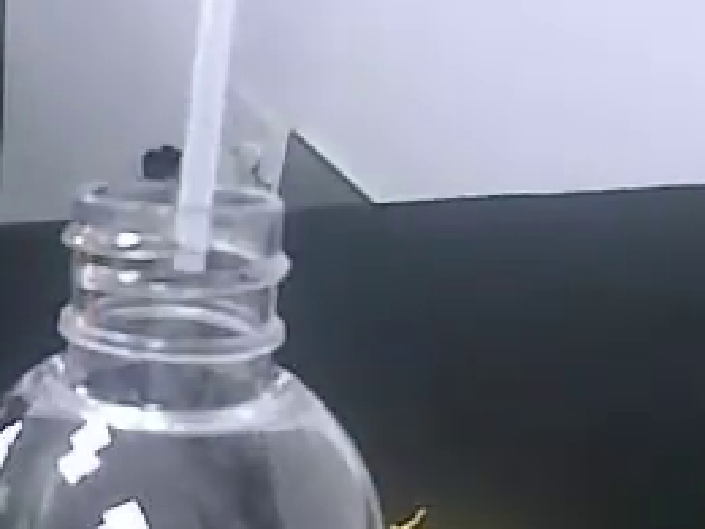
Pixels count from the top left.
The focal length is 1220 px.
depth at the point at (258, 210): 4 inches
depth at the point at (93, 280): 4 inches
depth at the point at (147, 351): 4 inches
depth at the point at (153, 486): 4 inches
